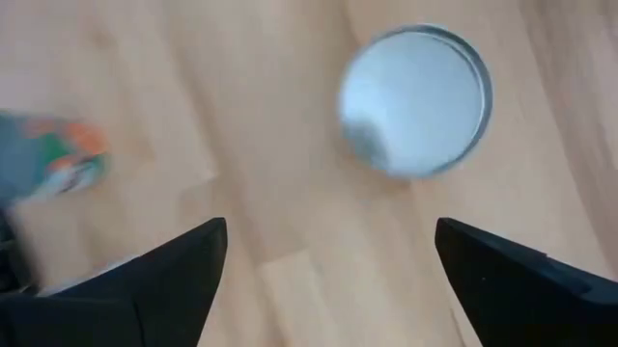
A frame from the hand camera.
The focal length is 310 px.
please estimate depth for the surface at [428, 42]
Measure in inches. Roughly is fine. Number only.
6
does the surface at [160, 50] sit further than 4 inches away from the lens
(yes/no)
yes
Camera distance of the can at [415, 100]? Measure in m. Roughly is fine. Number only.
0.14
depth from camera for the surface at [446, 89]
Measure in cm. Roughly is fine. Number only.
14
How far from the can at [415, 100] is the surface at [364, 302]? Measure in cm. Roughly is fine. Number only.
17
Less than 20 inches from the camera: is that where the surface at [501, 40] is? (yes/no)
yes
